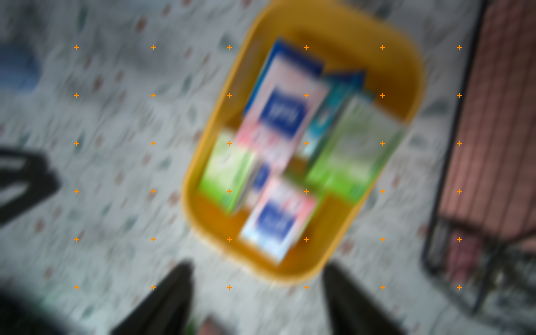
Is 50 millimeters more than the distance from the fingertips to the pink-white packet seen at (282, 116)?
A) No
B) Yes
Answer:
A
